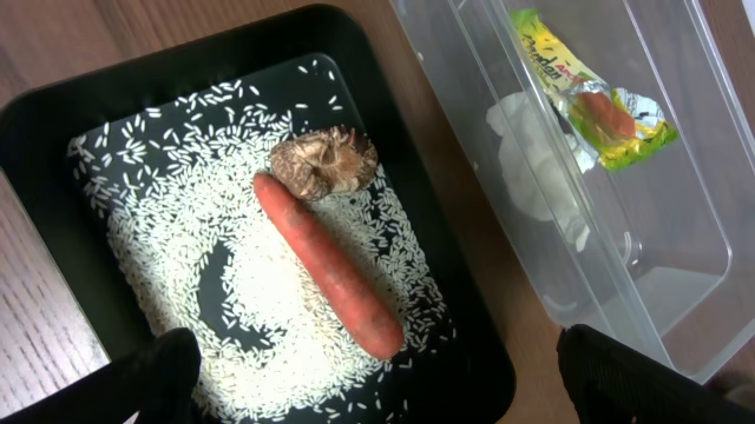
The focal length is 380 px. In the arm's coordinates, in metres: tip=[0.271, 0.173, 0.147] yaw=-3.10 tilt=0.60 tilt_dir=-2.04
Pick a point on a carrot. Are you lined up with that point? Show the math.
Carrot: at (330, 265)
Where the gripper would land, going straight down: (300, 279)
Offset right in the image ≈ 0.014 m
Offset up in the image ≈ 0.010 m
Image right, in the arm's axes = (cos(yaw), sin(yaw)) = (cos(-3.10), sin(-3.10)) = (-0.999, -0.042)
Image up, in the arm's axes = (-sin(yaw), cos(yaw)) = (0.042, -0.999)
Move = offset right × image right + offset up × image up = 0.014 × (-0.999, -0.042) + 0.010 × (0.042, -0.999) = (-0.014, -0.011) m
Goal = tip + move = (0.271, 0.173) + (-0.014, -0.011) = (0.257, 0.162) m
Distance to move = √((-0.014)² + (-0.011)²) = 0.018 m
Lined up (within 0.02 m)? 0.018 < 0.02, so yes
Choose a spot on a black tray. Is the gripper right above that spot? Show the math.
Black tray: at (48, 106)
Where the gripper would land, going straight down: (300, 279)
Offset right in the image ≈ -0.124 m
Offset up in the image ≈ 0.088 m
Image right, in the arm's axes = (cos(yaw), sin(yaw)) = (cos(-3.10), sin(-3.10)) = (-0.999, -0.042)
Image up, in the arm's axes = (-sin(yaw), cos(yaw)) = (0.042, -0.999)
Move = offset right × image right + offset up × image up = -0.124 × (-0.999, -0.042) + 0.088 × (0.042, -0.999) = (0.128, -0.083) m
Goal = tip + move = (0.271, 0.173) + (0.128, -0.083) = (0.399, 0.090) m
Distance to move = √(0.128² + (-0.083)²) = 0.153 m
Lined up (within 0.02 m)? 0.153 ≥ 0.02, so no
